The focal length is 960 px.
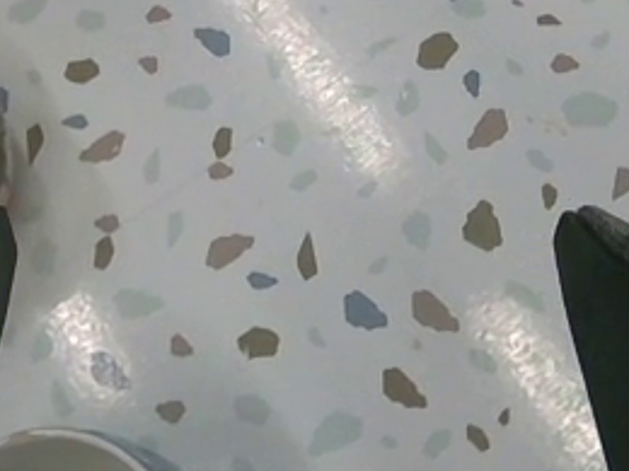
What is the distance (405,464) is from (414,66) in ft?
0.52

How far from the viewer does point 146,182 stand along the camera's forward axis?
398mm

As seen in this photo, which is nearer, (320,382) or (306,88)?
(320,382)

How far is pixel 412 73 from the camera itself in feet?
1.29

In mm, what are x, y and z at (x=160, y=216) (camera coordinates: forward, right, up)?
(394, -64, 9)

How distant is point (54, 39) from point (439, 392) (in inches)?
8.94

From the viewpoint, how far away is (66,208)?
1.314ft

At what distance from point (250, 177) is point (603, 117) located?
0.14m

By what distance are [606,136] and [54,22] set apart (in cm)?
24.6

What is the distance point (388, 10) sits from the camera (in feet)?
1.32

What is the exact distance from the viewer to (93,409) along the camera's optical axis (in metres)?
0.38

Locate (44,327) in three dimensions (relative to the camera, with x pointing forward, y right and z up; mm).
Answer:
(389, -109, -36)

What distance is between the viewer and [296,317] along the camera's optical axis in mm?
376

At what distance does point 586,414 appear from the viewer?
1.160 feet

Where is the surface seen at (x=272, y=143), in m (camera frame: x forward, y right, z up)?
(0.395, -0.018, 0.039)

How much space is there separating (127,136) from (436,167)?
13.2 centimetres

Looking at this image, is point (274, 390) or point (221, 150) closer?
point (274, 390)

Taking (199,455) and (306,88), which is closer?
(199,455)

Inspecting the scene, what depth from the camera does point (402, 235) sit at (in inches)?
14.90

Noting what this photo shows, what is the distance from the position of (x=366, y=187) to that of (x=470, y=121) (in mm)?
50

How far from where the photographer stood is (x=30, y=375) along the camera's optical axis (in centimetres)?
38.5
